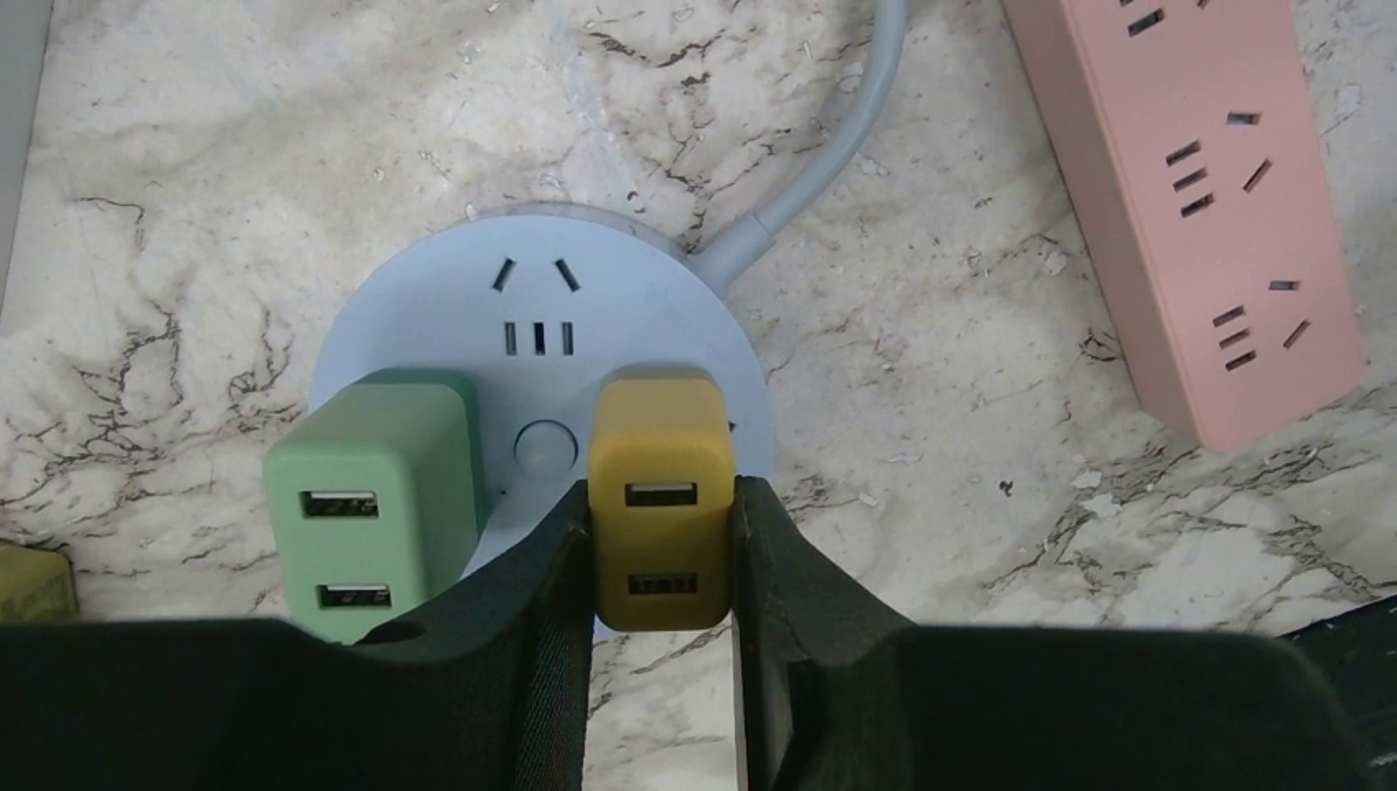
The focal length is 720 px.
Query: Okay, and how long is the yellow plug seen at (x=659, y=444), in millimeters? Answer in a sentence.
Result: At its longest, the yellow plug seen at (x=659, y=444) measures roughly 49 mm.
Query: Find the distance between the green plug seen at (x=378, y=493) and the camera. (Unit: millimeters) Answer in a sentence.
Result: By my estimate, the green plug seen at (x=378, y=493) is 117 mm from the camera.
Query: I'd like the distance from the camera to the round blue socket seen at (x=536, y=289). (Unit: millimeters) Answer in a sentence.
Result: The distance from the camera to the round blue socket seen at (x=536, y=289) is 154 mm.
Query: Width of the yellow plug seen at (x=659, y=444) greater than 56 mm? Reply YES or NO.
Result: NO
